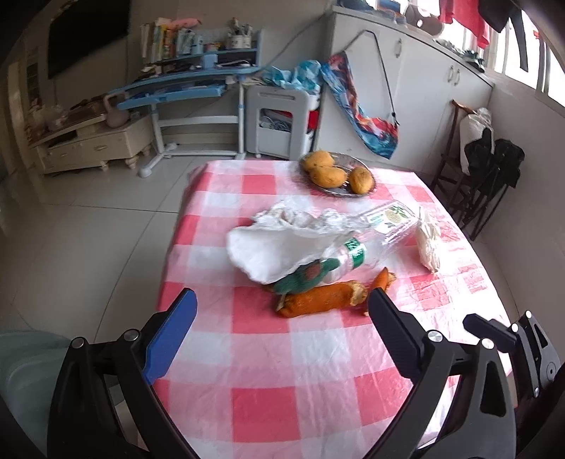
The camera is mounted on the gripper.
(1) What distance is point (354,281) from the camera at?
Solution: The camera is 8.8 inches from point (354,281).
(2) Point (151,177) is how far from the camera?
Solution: Around 45.1 inches.
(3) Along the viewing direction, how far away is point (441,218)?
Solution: The depth is 13.9 inches.
